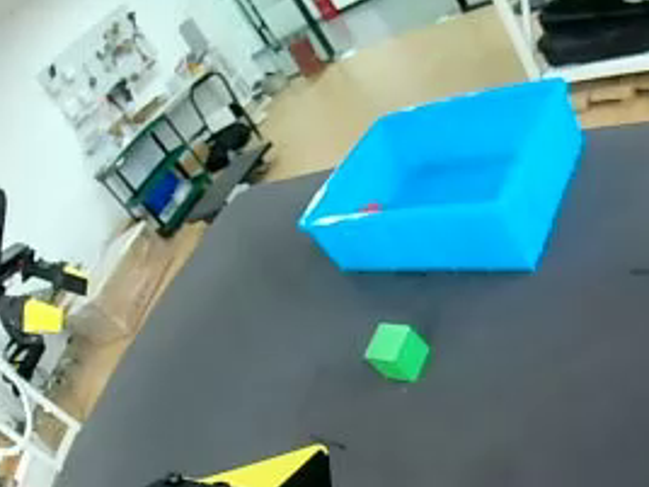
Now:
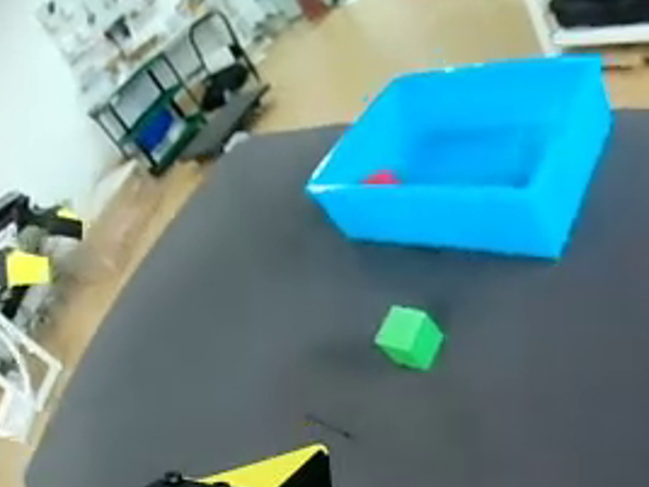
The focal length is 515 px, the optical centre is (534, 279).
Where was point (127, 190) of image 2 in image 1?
[136, 251]
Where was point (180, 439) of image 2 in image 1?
[188, 467]
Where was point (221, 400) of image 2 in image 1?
[226, 428]
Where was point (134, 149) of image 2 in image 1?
[142, 210]
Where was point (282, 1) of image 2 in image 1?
[279, 59]
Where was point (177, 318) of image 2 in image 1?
[185, 357]
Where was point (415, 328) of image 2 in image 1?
[400, 341]
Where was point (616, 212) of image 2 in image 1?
[590, 220]
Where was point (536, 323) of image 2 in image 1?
[517, 330]
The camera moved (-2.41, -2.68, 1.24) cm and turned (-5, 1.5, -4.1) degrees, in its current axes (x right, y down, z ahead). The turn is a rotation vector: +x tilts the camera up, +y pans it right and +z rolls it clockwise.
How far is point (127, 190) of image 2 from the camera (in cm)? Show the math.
Match in image 1: (136, 251)
Lens distortion: too large to triangulate
Estimated depth ~ 252.5 cm
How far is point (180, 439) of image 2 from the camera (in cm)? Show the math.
Match in image 1: (188, 467)
Lens distortion: too large to triangulate
Estimated depth ~ 37.6 cm
